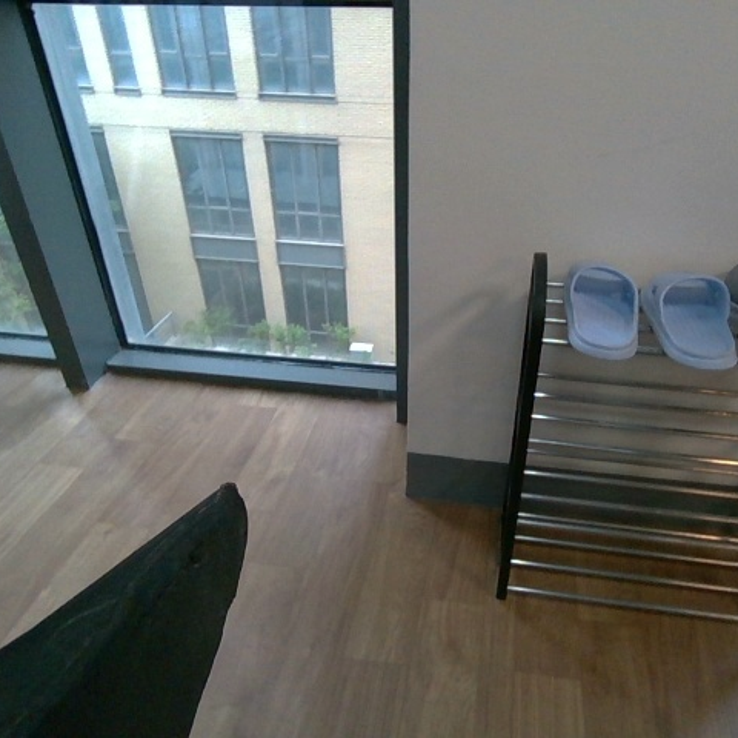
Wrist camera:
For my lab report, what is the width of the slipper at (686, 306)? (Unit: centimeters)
9.5 cm

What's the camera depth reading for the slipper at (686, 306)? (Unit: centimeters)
77.7 cm

